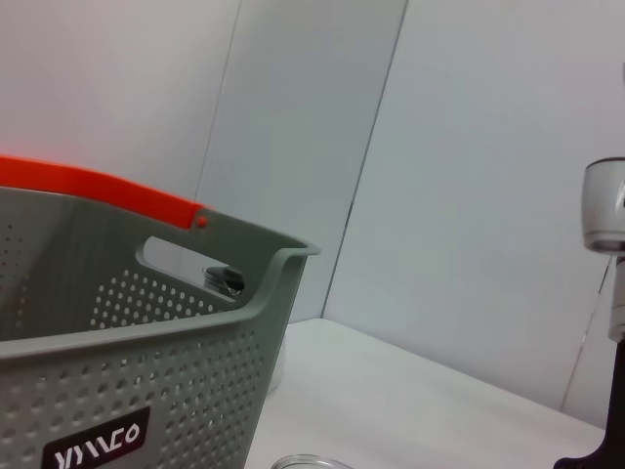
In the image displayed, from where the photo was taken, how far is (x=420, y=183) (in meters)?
0.94

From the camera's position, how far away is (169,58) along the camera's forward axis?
0.58 metres

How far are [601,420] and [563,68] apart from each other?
0.50 meters

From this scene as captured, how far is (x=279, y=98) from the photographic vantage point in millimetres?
747

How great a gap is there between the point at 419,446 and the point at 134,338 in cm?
43.5

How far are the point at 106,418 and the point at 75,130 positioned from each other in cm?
32.4

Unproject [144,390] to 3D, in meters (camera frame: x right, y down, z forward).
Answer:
(-0.076, 0.071, 0.280)

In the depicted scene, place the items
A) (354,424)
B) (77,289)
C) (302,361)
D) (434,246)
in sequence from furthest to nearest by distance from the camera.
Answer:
(434,246) → (302,361) → (354,424) → (77,289)

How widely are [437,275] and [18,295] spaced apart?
2.052 ft

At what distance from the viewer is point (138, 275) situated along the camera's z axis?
0.50 meters

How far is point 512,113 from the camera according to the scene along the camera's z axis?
2.892ft

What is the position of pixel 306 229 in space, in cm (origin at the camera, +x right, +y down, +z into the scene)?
(0.0, -1.5, 89.1)

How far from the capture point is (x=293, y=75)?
29.84 inches

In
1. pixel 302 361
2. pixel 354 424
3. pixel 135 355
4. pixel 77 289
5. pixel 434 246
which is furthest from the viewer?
pixel 434 246

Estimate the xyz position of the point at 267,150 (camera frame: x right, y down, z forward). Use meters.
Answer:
(-0.050, -0.112, 0.756)

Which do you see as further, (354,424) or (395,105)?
(395,105)

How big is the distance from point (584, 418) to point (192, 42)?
2.380ft

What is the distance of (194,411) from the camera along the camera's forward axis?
0.32 m

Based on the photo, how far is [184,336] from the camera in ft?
0.96

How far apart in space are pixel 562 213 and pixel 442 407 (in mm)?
337

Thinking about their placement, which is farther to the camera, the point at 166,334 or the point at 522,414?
the point at 522,414

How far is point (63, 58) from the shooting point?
0.49 metres
